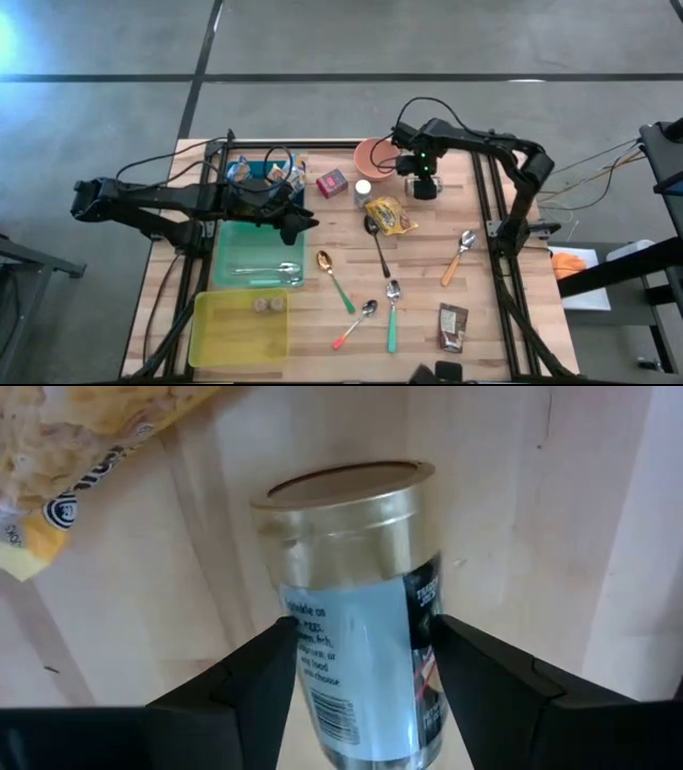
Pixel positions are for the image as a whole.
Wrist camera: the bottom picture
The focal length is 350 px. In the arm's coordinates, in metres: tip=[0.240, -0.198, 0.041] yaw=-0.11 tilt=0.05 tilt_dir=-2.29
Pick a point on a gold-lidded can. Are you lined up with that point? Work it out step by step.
Gold-lidded can: pixel (363, 652)
Going straight down, the gripper lands at: (372, 635)
Offset right in the picture ~ -0.003 m
Offset up in the picture ~ 0.000 m
Picture right, in the arm's axes = (cos(yaw), sin(yaw)) = (cos(-0.11), sin(-0.11)) = (0.994, -0.110)
Picture up, in the arm's axes = (-sin(yaw), cos(yaw)) = (0.110, 0.994)
Move = offset right * picture right + offset up * picture up = -0.003 * (0.994, -0.110) + 0.000 * (0.110, 0.994) = (-0.003, 0.000) m
Target = tip + move = (0.240, -0.198) + (-0.003, 0.000) = (0.237, -0.198) m
Length of the move = sqrt((-0.003)**2 + 0.000**2) = 0.003 m
Lined up (within 0.02 m)? 0.003 < 0.02, so yes
